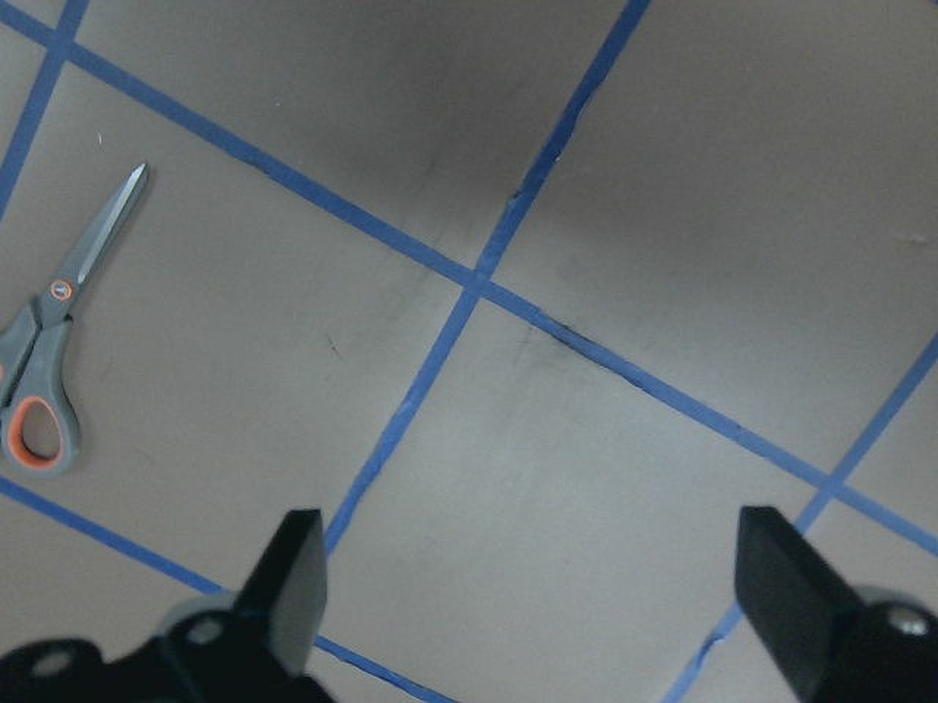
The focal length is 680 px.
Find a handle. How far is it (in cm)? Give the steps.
Pixel: (40, 381)
Edge pixels: (33, 344), (43, 474)
Span in the image = sqrt((43 - 33)^2 + (474 - 344)^2) = 130 px
Actual span ≈ 7.3 cm
Distance from the camera = focal length * actual span / span in the image = 680 * 7.3 / 130 = 38.2 cm
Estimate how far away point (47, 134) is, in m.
0.343
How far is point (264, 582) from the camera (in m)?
0.110
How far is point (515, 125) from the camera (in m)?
0.344
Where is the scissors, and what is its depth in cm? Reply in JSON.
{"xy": [34, 340], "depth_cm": 35.9}
